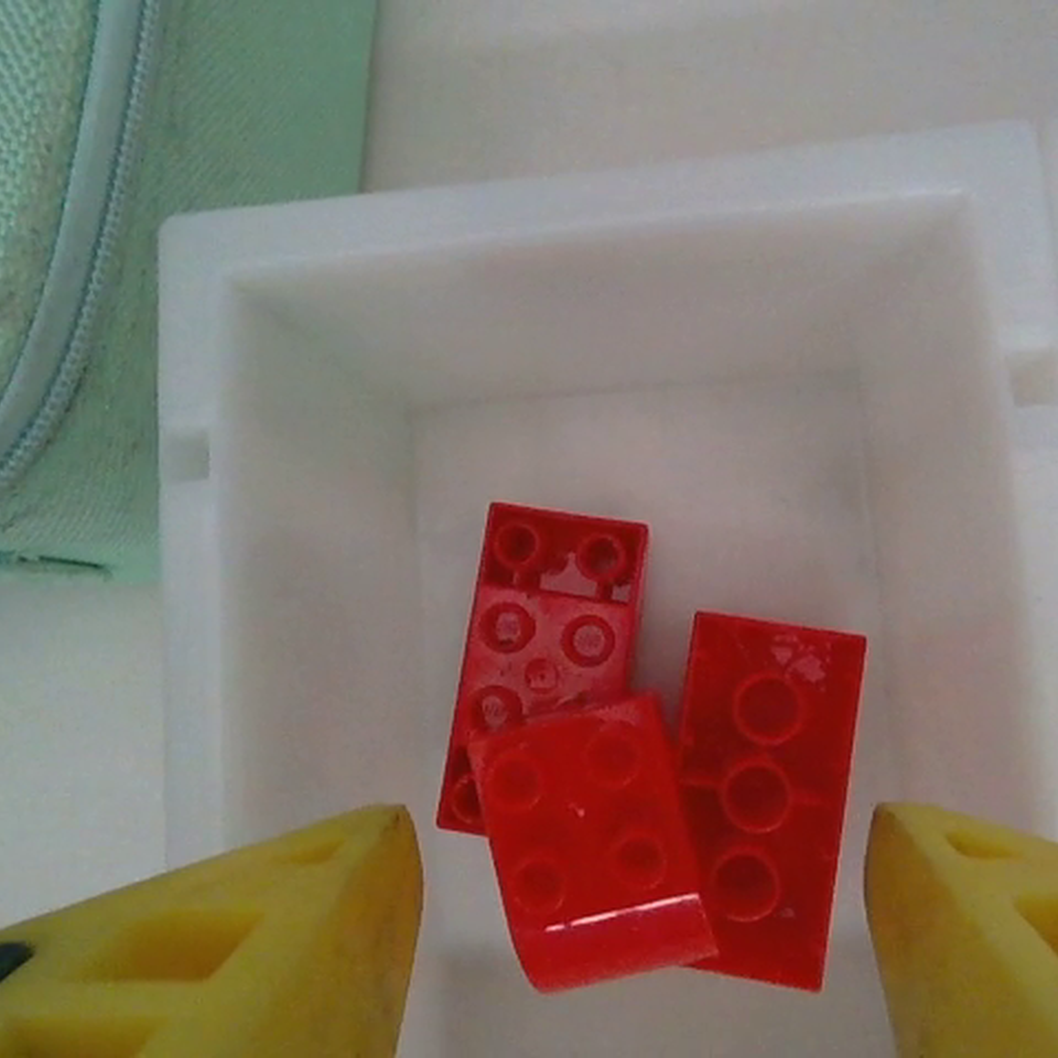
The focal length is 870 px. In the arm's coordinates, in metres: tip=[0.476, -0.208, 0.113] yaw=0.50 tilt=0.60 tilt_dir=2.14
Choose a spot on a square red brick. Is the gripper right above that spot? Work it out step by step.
Square red brick: at (587, 838)
Where the gripper would land: (655, 788)
Error right in the image ≈ -0.011 m
Error up in the image ≈ -0.008 m
Image right, in the arm's axes = (cos(yaw), sin(yaw)) = (cos(0.50), sin(0.50)) = (0.878, 0.479)
Image up, in the arm's axes = (-sin(yaw), cos(yaw)) = (-0.479, 0.878)
Move = error right × image right + error up × image up = -0.011 × (0.878, 0.479) + (-0.008) × (-0.479, 0.878) = (-0.006, -0.012) m
Goal = tip + move = (0.476, -0.208) + (-0.006, -0.012) = (0.470, -0.220) m
Distance to move = √((-0.006)² + (-0.012)²) = 0.013 m
Lined up (within 0.02 m)? 0.013 < 0.02, so yes
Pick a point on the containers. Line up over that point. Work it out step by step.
Containers: at (585, 245)
Where the gripper would land: (655, 788)
Error right in the image ≈ -0.008 m
Error up in the image ≈ 0.076 m
Image right, in the arm's axes = (cos(yaw), sin(yaw)) = (cos(0.50), sin(0.50)) = (0.878, 0.479)
Image up, in the arm's axes = (-sin(yaw), cos(yaw)) = (-0.479, 0.878)
Move = error right × image right + error up × image up = -0.008 × (0.878, 0.479) + 0.076 × (-0.479, 0.878) = (-0.043, 0.063) m
Goal = tip + move = (0.476, -0.208) + (-0.043, 0.063) = (0.433, -0.145) m
Distance to move = √((-0.043)² + 0.063²) = 0.076 m
Lined up already (within 0.02 m)? 0.076 ≥ 0.02, so no
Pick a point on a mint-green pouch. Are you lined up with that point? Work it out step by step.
Mint-green pouch: at (31, 265)
Where the gripper would land: (655, 788)
Error right in the image ≈ -0.078 m
Error up in the image ≈ 0.071 m
Image right, in the arm's axes = (cos(yaw), sin(yaw)) = (cos(0.50), sin(0.50)) = (0.878, 0.479)
Image up, in the arm's axes = (-sin(yaw), cos(yaw)) = (-0.479, 0.878)
Move = error right × image right + error up × image up = -0.078 × (0.878, 0.479) + 0.071 × (-0.479, 0.878) = (-0.102, 0.025) m
Goal = tip + move = (0.476, -0.208) + (-0.102, 0.025) = (0.374, -0.183) m
Distance to move = √((-0.102)² + 0.025²) = 0.105 m
Lined up (within 0.02 m)? 0.105 ≥ 0.02, so no
